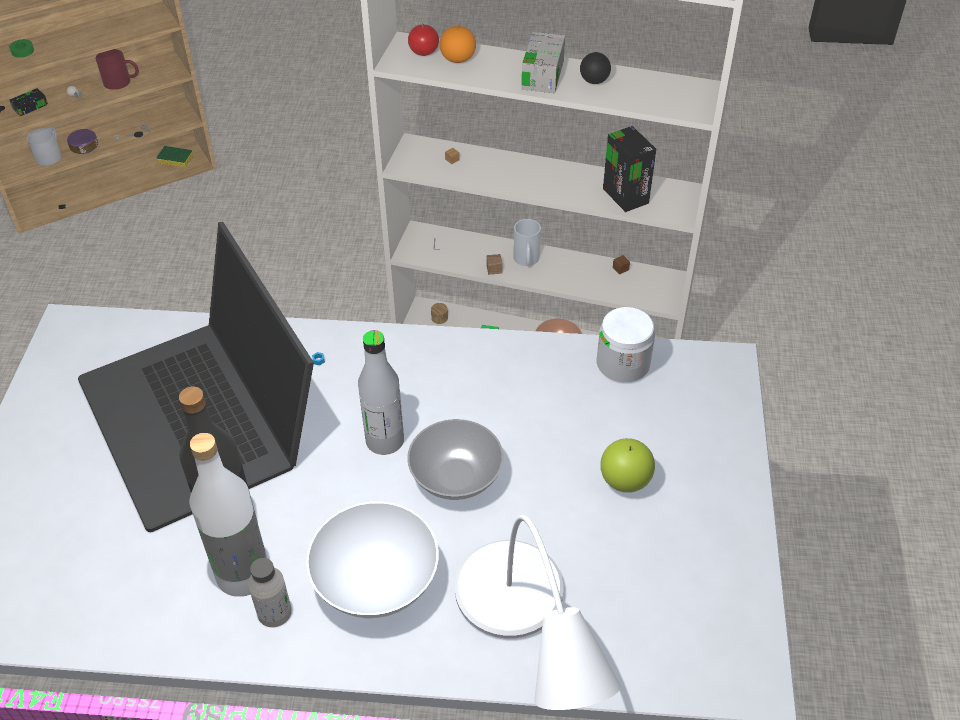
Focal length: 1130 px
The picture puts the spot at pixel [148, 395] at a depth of 1.80 meters.
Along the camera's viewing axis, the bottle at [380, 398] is 1.63 meters out.
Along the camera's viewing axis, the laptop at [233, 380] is 1.82 meters out.
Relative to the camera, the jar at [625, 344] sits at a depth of 1.76 meters.
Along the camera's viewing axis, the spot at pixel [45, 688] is 2.44 meters out.
